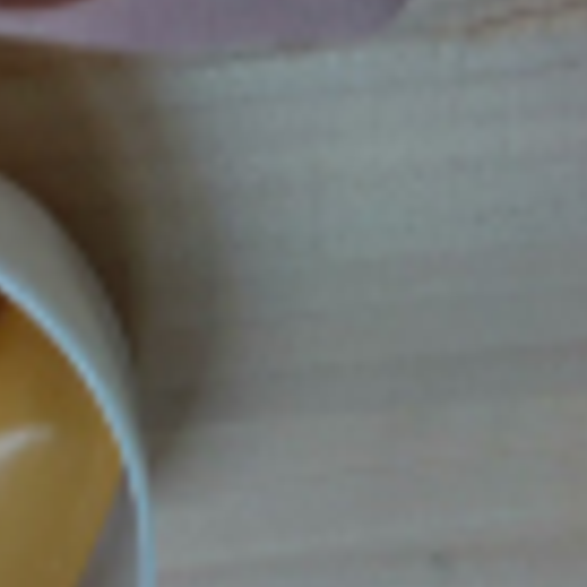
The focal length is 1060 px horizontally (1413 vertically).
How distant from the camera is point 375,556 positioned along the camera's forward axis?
294 mm

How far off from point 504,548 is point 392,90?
108mm

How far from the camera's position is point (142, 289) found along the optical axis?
0.26 m

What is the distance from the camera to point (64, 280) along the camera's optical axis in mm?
228

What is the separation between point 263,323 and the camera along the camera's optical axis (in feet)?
0.88

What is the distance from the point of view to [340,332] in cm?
26.8

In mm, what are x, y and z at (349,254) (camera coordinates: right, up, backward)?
(14, 7, -260)

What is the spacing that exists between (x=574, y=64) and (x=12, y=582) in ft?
0.51

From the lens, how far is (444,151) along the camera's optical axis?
0.816ft

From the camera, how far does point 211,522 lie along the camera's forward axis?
0.952 ft

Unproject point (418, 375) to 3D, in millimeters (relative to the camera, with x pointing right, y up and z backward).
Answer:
(32, -16, -273)

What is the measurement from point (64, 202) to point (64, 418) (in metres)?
0.04

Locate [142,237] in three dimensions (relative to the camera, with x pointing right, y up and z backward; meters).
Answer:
(-0.036, 0.010, -0.257)

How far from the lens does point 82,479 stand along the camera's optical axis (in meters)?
0.24

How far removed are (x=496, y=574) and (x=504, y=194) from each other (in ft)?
0.29

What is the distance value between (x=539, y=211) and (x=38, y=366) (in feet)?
0.39

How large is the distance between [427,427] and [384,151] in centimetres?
6.1

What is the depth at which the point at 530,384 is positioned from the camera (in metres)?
0.27
